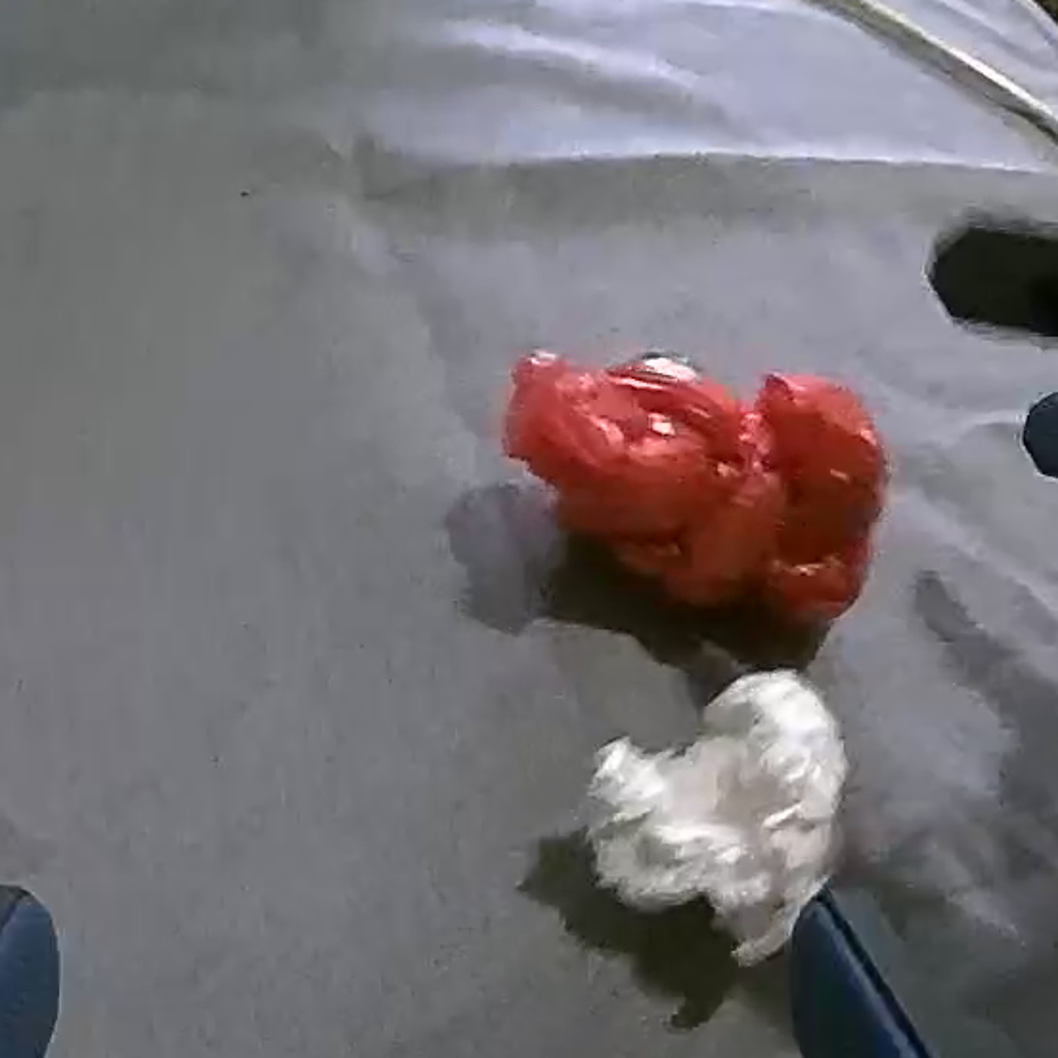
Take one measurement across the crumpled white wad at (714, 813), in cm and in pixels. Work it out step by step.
Real size ≈ 4.7 cm
Opposite edges: (667, 909), (785, 672)
Size in the image = √((785 - 667)² + (909 - 672)²) = 265 px
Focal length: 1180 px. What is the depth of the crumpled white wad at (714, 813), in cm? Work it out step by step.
Depth = focal length · real size / size in the image = 1180 · 4.7 / 265 = 20.9 cm
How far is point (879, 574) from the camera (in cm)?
26.8
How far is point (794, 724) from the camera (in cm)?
19.6
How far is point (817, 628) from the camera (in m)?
0.256
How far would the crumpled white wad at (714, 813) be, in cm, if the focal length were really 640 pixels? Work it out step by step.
Depth = focal length · real size / size in the image = 640 · 4.7 / 265 = 11.4 cm
